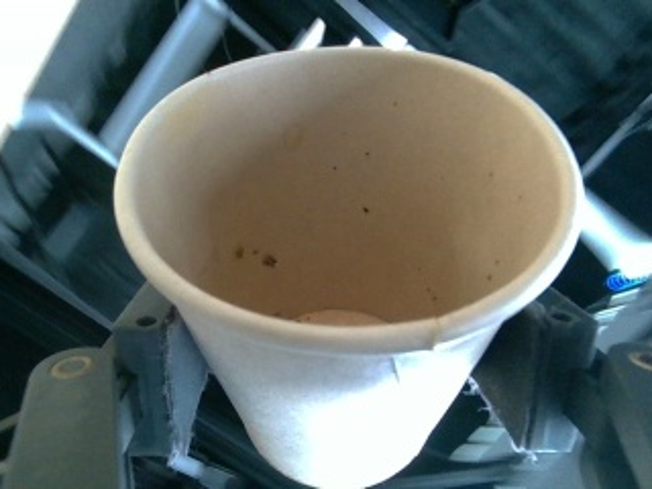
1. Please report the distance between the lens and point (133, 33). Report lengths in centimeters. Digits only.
191.1
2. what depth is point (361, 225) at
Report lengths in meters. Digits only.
0.138
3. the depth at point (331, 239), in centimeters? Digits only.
14.5
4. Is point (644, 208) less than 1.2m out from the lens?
No.
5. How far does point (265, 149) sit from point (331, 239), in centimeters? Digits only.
4.4
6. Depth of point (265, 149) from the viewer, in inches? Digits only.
4.4
